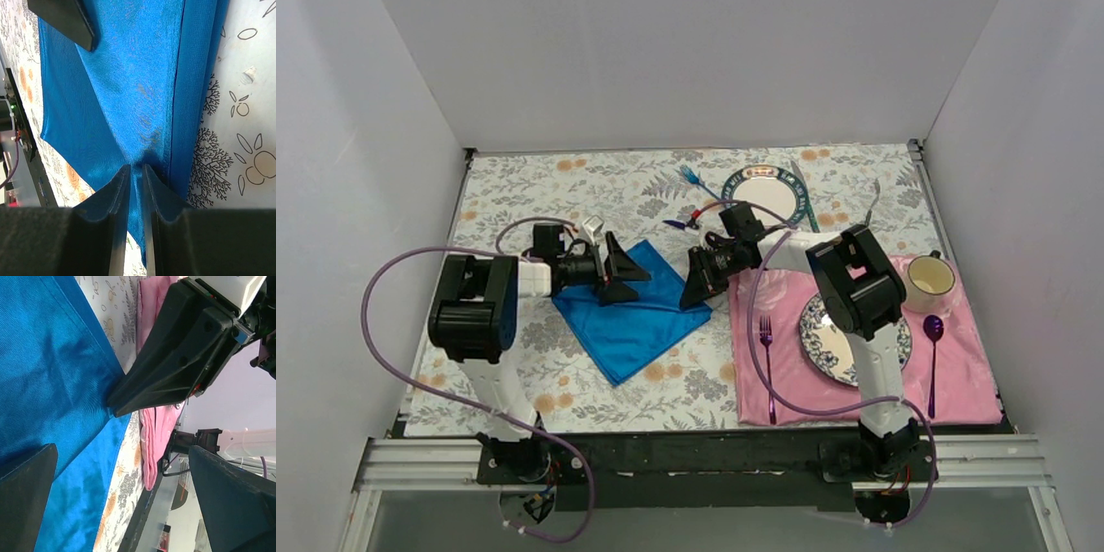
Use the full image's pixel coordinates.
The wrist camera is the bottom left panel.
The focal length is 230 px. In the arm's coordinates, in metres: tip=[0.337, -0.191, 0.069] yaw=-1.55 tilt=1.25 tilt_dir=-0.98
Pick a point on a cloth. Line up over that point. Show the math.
Cloth: pixel (9, 365)
Spot straight below the gripper: (56, 437)
Gap right in the picture ≈ -0.034 m
Gap up in the picture ≈ 0.054 m
Picture right, in the arm's axes = (cos(yaw), sin(yaw)) = (cos(-1.55), sin(-1.55)) = (0.021, -1.000)
Picture up, in the arm's axes = (-sin(yaw), cos(yaw)) = (1.000, 0.021)
Move = gap right × picture right + gap up × picture up = -0.034 × (0.021, -1.000) + 0.054 × (1.000, 0.021) = (0.053, 0.035) m
New position = tip + move = (0.337, -0.191) + (0.053, 0.035) = (0.390, -0.156) m
Length of the move = √(0.053² + 0.035²) = 0.064 m
Lined up before the move (within 0.02 m)? 0.064 ≥ 0.02, so no
